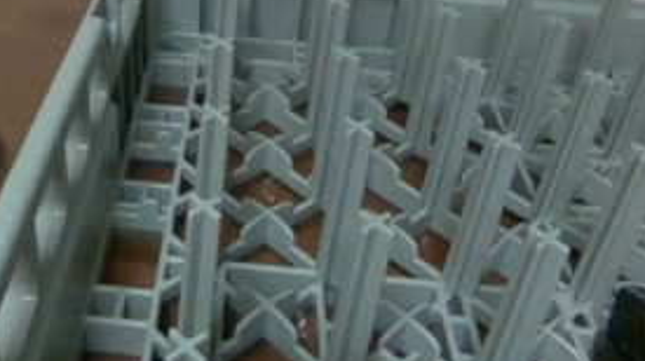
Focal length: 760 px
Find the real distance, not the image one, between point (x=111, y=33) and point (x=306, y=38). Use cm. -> Approx. 17.5 centimeters
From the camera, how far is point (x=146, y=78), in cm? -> Approx. 42.1 centimeters
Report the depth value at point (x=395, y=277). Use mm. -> Approx. 333 millimeters
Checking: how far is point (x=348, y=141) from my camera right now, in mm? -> Approx. 278 millimeters
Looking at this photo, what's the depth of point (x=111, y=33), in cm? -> Approx. 32.8 centimeters
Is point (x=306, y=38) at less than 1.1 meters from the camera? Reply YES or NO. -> YES
